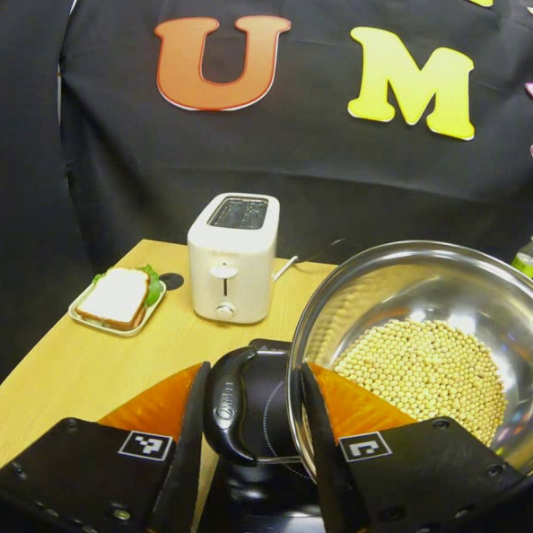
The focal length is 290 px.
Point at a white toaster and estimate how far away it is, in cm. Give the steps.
Position in the image: (233, 231)
Edge pixels: (188, 252), (273, 261)
Apparent size = sqrt((273 - 188)**2 + (261 - 252)**2) = 85 px
Physical size ~ 11.0 cm
Depth = focal length * physical size / apparent size = 290 * 11.0 / 85 = 37.5 cm
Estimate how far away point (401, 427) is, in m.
0.07
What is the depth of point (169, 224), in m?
0.67
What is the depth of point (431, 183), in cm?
60.5
